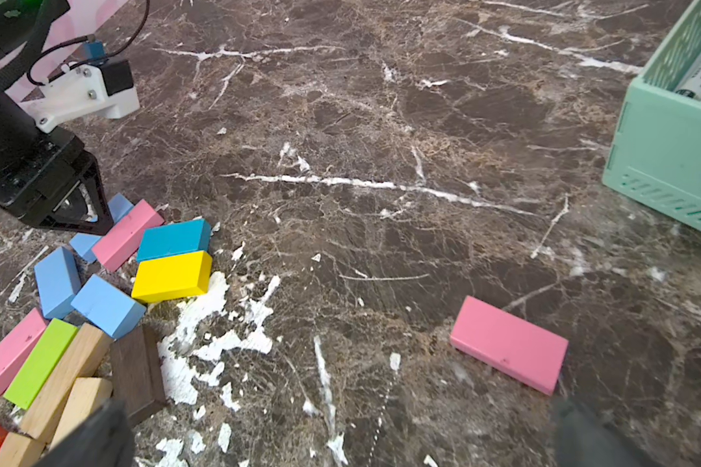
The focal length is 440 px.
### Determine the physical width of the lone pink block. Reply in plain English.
Somewhere near 1.2 inches.

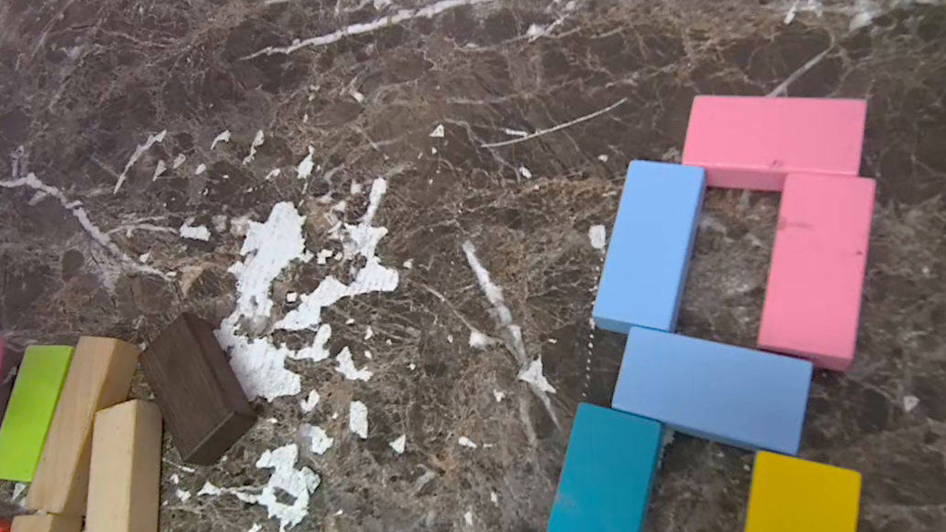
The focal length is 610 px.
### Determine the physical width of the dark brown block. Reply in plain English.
Somewhere near 1.3 inches.

